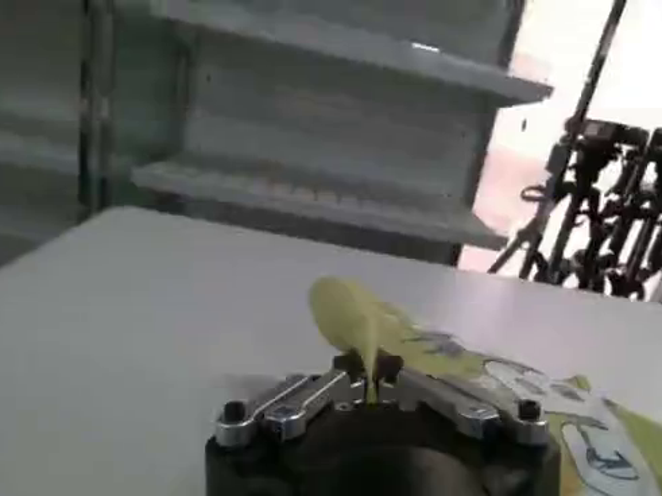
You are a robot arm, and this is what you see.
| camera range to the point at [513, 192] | 150.5 cm. |
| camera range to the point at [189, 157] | 125.7 cm. |
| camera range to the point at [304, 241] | 58.4 cm. |
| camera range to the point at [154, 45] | 117.1 cm. |
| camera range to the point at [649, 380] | 40.3 cm. |
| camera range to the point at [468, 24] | 133.3 cm. |
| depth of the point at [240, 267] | 46.5 cm. |
